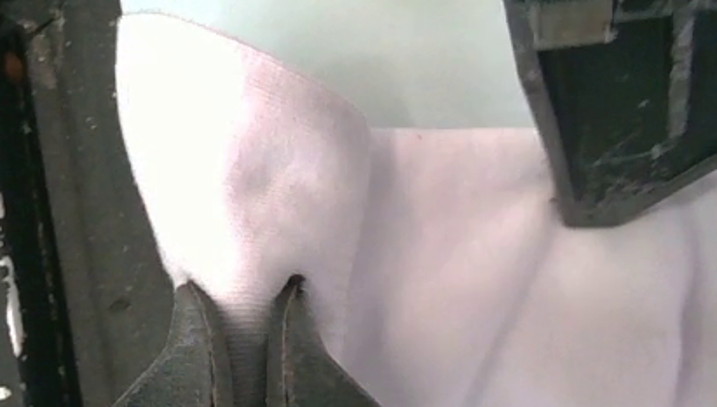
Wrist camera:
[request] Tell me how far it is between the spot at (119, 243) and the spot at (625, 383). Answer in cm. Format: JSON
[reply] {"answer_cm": 13.1}
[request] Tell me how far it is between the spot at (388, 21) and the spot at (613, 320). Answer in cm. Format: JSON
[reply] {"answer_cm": 9.1}
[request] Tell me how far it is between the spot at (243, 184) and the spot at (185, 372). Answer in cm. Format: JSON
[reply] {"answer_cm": 4.7}
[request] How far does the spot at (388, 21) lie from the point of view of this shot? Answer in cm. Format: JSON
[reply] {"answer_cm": 19.7}
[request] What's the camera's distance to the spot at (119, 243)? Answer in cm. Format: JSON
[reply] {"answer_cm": 20.1}
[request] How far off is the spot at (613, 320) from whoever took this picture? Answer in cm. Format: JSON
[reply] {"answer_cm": 18.0}
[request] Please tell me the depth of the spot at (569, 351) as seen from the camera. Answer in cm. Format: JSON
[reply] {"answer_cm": 17.8}
